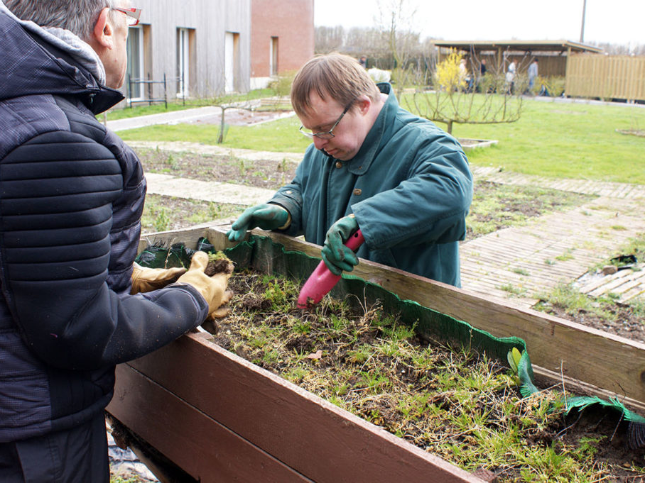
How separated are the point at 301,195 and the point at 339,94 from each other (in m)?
0.73

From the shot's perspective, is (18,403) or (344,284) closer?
(18,403)

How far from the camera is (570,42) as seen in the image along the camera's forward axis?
3091 centimetres

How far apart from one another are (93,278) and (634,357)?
1430mm

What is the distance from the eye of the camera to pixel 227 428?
66.2 inches

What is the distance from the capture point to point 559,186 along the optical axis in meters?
9.65

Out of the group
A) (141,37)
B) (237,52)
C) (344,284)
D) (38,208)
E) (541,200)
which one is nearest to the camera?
(38,208)

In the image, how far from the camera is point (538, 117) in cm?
1978

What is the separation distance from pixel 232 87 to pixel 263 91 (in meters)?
3.88

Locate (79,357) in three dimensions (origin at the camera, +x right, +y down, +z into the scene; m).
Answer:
(-0.54, 0.26, 1.34)

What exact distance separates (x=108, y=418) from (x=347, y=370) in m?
0.98

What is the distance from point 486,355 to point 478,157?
10752mm

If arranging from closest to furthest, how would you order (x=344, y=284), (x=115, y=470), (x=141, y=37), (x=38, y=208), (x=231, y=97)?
(x=38, y=208) < (x=344, y=284) < (x=115, y=470) < (x=231, y=97) < (x=141, y=37)

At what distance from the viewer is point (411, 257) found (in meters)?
2.44

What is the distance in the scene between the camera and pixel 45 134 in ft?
3.91

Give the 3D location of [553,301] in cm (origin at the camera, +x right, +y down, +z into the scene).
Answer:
(183, 47, 487)

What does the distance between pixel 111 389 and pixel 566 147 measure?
539 inches

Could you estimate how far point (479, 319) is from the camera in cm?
208

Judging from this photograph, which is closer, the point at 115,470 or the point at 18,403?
the point at 18,403

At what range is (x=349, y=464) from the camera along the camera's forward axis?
53.9 inches

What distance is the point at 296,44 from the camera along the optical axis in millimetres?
31934

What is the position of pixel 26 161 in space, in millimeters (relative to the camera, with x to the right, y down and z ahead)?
(-575, -156, 1180)

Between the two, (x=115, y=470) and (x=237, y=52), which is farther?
(x=237, y=52)
